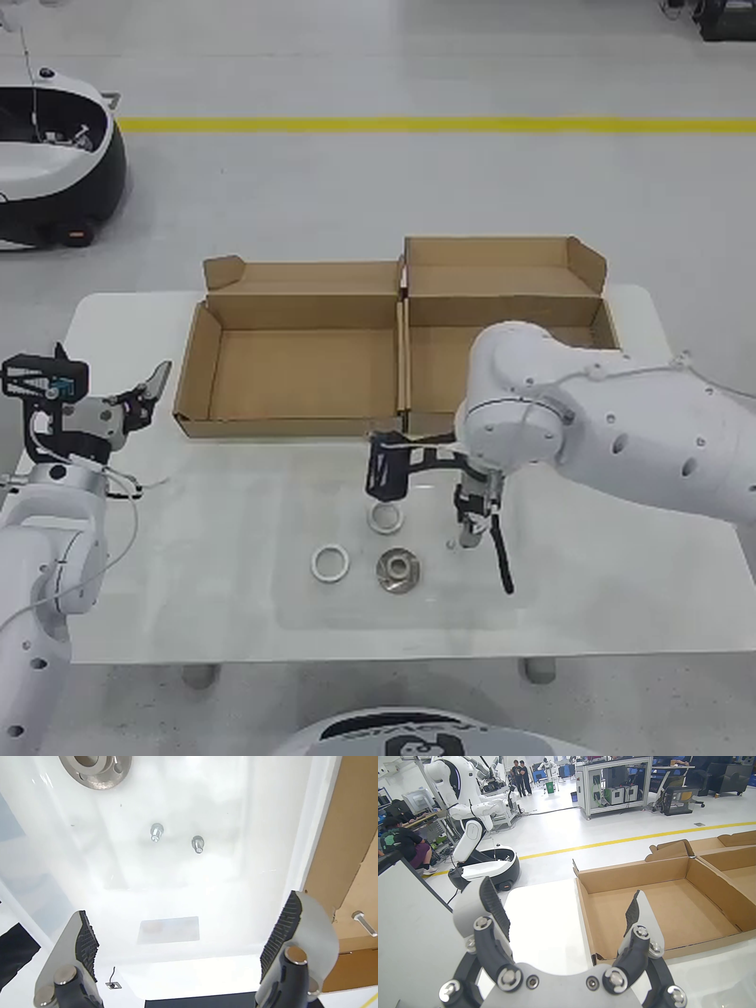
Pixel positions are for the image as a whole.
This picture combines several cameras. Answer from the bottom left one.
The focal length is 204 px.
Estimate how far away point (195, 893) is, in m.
0.255
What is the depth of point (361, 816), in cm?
14.7
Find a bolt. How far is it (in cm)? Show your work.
Position in the image: (363, 923)
Opposite edges: (353, 912), (377, 934)
Span in the image = √((377 − 353)² + (934 − 912)²) = 33 px
Real span ≈ 4.1 cm
Distance from the camera = focal length × real span ÷ span in the image = 204 × 4.1 ÷ 33 = 25.3 cm
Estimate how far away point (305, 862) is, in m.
0.228
